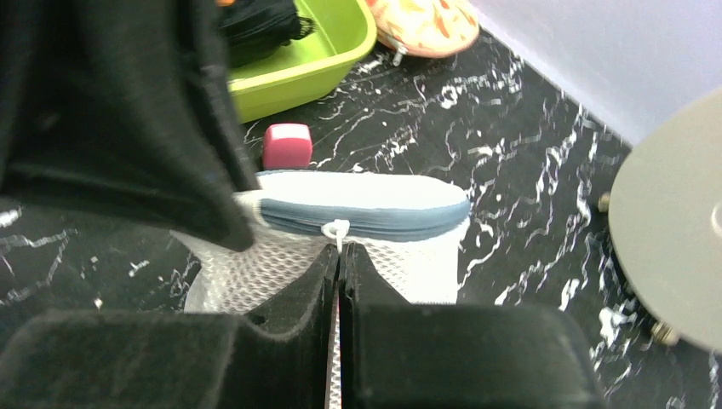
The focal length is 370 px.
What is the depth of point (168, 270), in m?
0.290
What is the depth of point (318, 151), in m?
0.380
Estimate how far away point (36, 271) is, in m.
0.265
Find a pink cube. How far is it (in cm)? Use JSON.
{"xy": [287, 140], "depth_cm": 31.7}
